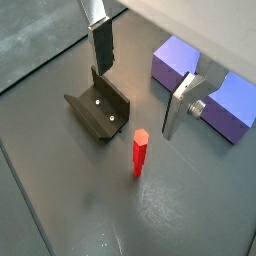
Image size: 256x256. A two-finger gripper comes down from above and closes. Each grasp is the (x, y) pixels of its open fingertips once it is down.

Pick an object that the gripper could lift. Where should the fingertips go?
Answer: [[126, 147], [153, 153]]

